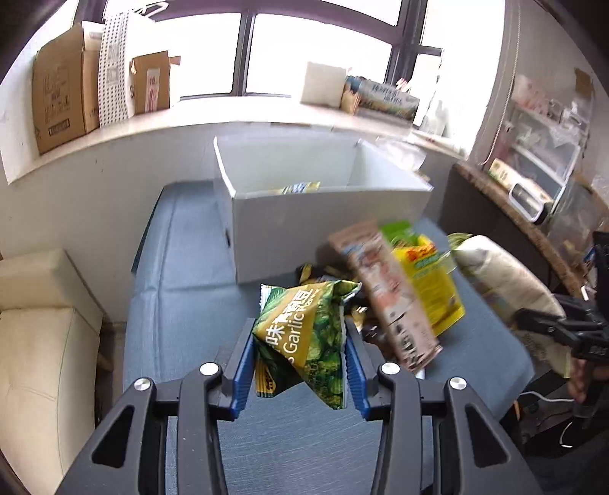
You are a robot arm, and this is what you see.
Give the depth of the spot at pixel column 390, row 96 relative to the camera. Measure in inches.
Around 26.6 in.

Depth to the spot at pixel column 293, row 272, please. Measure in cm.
Roughly 30.1 cm from the viewpoint.

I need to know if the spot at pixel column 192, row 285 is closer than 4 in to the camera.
No.

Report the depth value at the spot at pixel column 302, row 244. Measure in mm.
Close to 268 mm.

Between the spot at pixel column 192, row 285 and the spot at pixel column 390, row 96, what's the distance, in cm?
~91.5 cm

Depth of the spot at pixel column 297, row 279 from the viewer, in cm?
29.4 cm from the camera.

